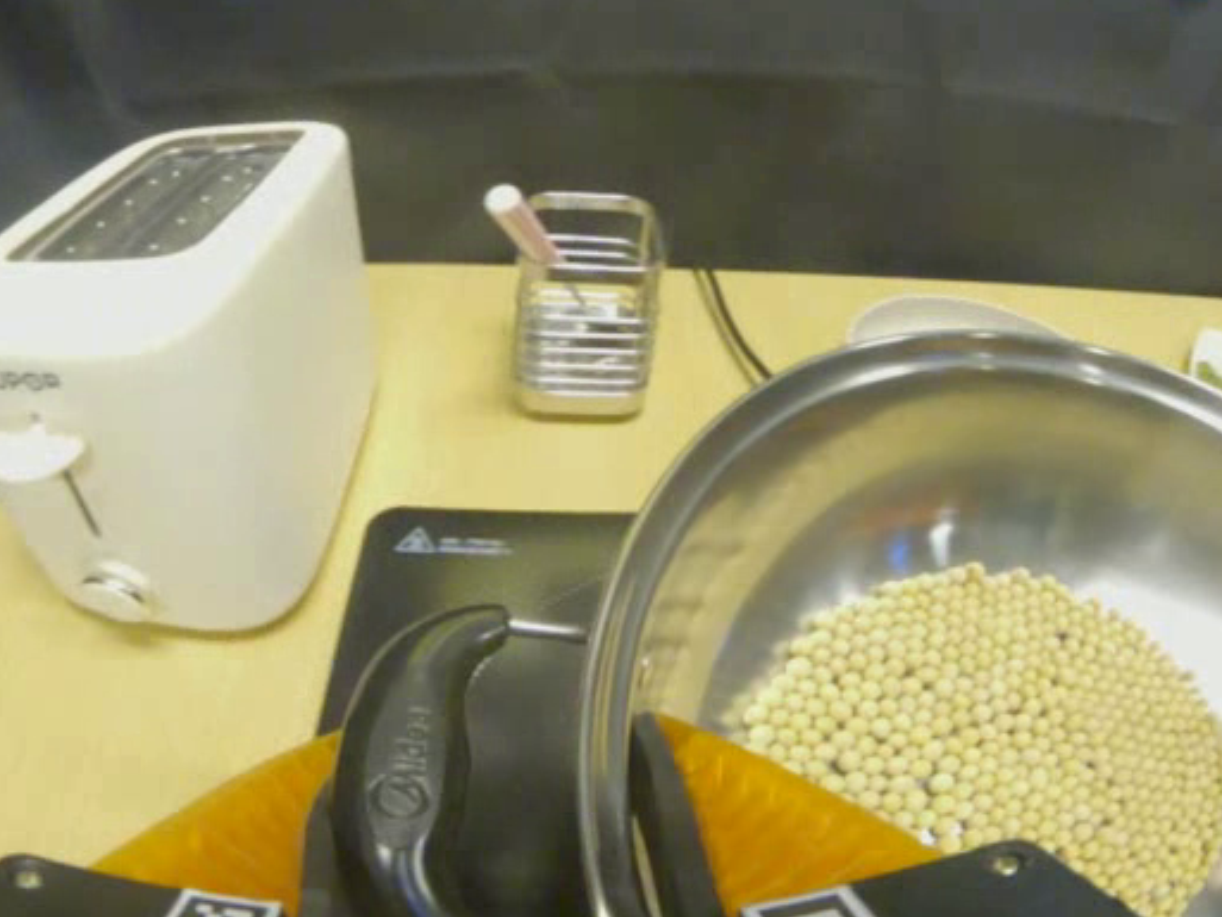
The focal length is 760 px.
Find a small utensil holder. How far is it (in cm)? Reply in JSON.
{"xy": [589, 296], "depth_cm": 42.0}
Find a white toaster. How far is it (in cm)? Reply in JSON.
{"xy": [146, 339], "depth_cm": 20.3}
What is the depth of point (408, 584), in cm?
26.8
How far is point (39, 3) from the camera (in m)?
0.47
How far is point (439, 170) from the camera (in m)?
0.60
